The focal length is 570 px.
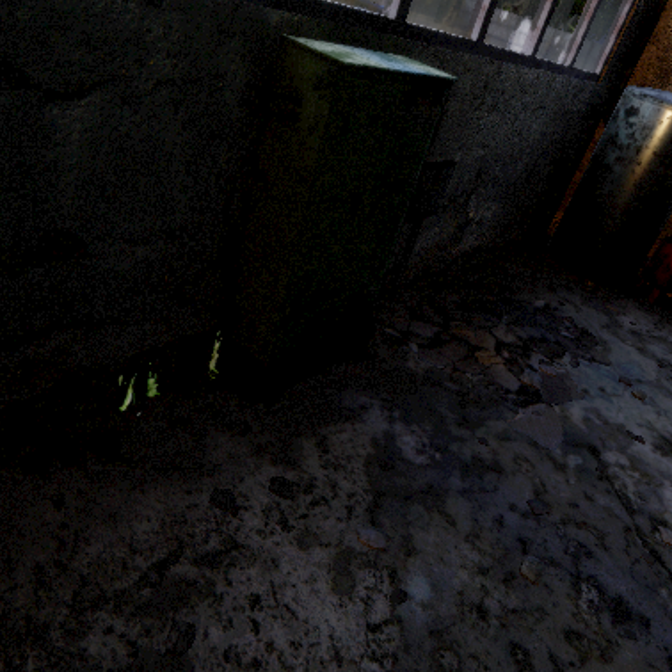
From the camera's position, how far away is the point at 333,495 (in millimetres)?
3841

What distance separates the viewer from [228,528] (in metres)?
3.45

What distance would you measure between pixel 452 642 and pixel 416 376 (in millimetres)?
2456

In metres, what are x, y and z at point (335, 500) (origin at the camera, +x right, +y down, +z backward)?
(0.01, 1.09, -3.81)

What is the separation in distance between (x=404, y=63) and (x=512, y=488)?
3211 mm

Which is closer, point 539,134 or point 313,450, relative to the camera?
point 313,450

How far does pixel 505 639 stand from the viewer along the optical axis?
129 inches

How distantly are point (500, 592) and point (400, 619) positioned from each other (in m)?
0.72

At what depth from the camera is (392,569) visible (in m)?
3.47

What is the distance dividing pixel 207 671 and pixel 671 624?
9.64 feet

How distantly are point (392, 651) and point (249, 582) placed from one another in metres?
0.85

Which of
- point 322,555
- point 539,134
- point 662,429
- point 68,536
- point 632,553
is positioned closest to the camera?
point 68,536

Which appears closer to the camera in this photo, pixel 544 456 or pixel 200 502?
pixel 200 502

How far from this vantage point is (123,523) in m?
3.32

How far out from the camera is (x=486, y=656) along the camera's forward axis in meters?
3.15

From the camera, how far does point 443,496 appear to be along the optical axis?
406 cm

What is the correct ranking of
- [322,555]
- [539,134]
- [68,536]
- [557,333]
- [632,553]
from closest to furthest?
[68,536]
[322,555]
[632,553]
[557,333]
[539,134]

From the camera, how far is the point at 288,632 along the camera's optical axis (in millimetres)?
3028

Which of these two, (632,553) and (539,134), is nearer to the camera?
(632,553)

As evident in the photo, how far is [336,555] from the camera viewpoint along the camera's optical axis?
11.4 feet

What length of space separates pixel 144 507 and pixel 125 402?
0.83m

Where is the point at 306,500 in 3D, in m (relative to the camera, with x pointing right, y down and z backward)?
(-0.17, 1.07, -3.75)

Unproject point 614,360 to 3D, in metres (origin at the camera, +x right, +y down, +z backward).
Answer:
(3.34, 0.29, -6.54)
